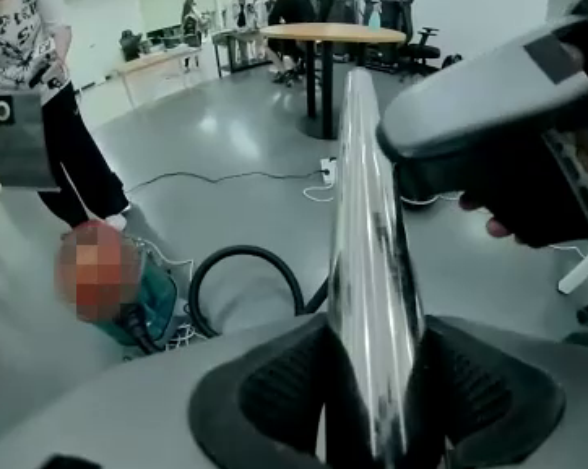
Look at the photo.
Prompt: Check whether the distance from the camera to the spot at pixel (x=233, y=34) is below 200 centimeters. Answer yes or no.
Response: No.

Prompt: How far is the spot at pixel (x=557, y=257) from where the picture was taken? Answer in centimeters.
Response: About 82.1 centimeters.

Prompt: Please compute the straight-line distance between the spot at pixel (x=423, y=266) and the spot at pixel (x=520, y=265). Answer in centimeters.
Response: About 52.2 centimeters.

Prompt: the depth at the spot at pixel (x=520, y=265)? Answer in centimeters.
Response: About 86.3 centimeters.

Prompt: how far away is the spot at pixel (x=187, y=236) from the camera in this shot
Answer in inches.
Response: About 50.9 inches.

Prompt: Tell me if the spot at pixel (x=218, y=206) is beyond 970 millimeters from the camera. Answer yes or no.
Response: Yes.

